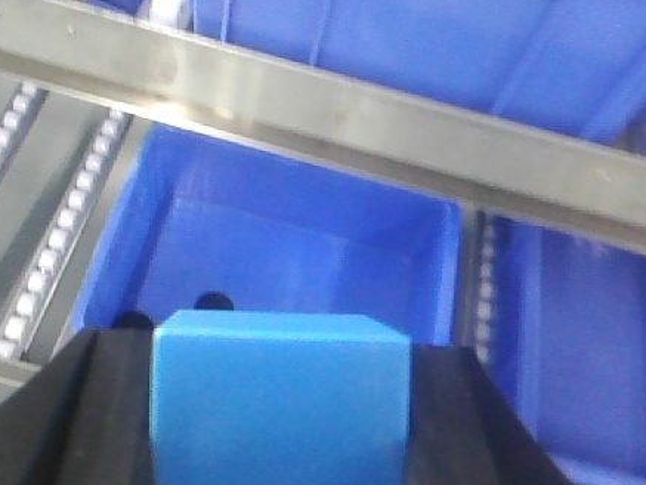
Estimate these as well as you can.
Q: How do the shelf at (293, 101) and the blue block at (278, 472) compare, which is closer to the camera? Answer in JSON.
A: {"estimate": "blue block"}
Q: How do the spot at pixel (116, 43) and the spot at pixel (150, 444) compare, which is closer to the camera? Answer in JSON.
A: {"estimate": "spot at pixel (150, 444)"}
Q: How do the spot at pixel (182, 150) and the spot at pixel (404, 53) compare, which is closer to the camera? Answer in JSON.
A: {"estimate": "spot at pixel (404, 53)"}
